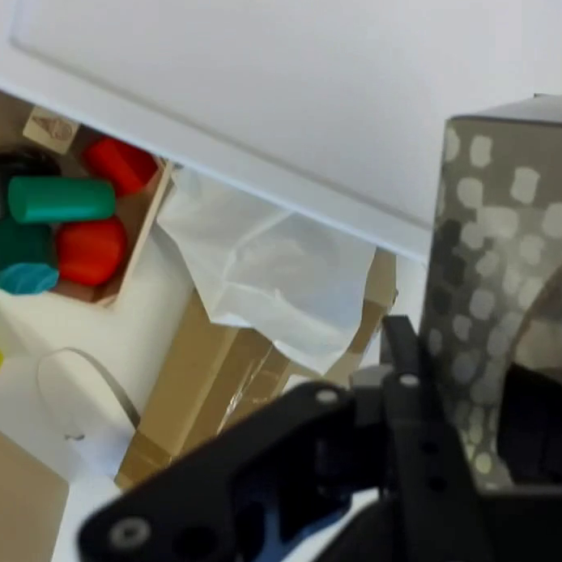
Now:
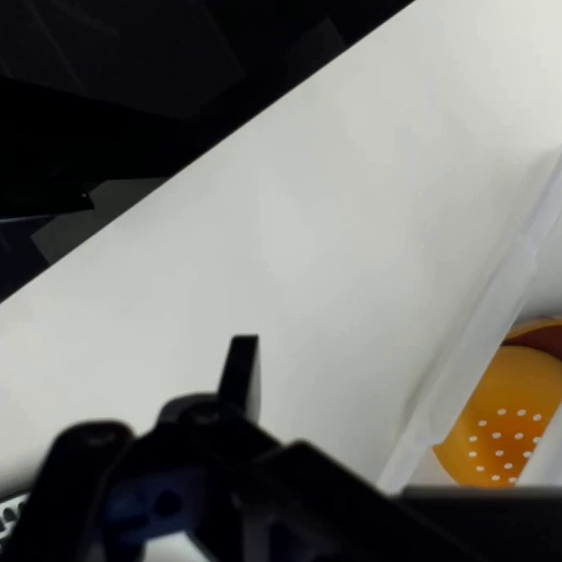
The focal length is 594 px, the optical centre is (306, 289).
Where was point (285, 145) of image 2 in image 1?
out of view
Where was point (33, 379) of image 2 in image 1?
out of view
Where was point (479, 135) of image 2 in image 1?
out of view
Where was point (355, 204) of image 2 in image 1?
out of view
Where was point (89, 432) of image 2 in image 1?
on the gripper
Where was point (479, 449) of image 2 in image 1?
out of view
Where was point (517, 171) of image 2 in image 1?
out of view
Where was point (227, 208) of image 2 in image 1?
out of view
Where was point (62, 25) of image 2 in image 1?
out of view
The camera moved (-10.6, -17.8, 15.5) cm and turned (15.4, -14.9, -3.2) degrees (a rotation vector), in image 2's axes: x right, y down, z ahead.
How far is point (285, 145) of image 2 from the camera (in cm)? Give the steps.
In image 1: out of view, so can't triangulate
Depth by eye ≈ 27.6 cm
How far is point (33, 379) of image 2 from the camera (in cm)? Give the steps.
In image 1: out of view, so can't triangulate
Depth by eye ≈ 30.6 cm
